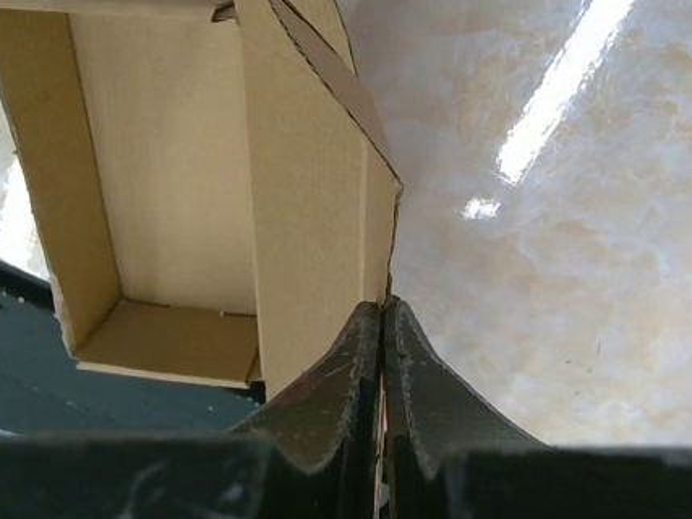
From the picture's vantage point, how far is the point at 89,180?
32.4 cm

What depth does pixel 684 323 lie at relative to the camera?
32.1 centimetres

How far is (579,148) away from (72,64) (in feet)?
0.770

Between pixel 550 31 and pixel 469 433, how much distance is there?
227mm

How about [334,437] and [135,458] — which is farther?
[334,437]

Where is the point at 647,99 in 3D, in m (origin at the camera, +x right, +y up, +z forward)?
(0.132, 0.070, 0.264)

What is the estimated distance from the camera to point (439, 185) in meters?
0.304

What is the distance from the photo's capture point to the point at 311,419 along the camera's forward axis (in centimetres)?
8.2

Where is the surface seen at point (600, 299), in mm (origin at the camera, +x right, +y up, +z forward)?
(133, -21, 323)

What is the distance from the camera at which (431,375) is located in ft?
0.321

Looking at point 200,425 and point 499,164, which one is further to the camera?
point 200,425

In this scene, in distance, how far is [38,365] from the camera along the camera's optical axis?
41.4cm

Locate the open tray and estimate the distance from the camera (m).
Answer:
[127, 205], 0.338 m

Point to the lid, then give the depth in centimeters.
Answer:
(307, 171), 21.0 centimeters

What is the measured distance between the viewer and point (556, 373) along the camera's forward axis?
0.353 m

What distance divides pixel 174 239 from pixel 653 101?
0.810 feet

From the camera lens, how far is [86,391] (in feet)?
1.375

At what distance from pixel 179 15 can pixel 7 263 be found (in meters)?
0.223

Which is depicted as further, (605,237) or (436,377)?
(605,237)
